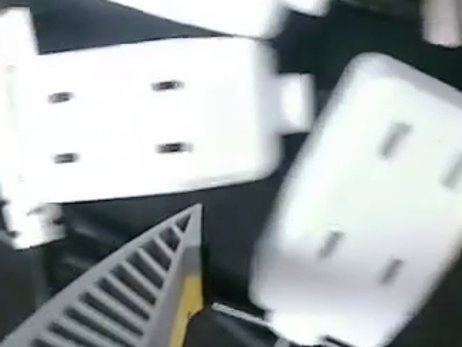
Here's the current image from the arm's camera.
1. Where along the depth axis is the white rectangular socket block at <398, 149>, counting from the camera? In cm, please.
about 10.7cm
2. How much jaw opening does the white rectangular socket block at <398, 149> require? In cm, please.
about 3.2cm
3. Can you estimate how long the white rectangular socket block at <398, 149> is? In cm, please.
about 5.4cm
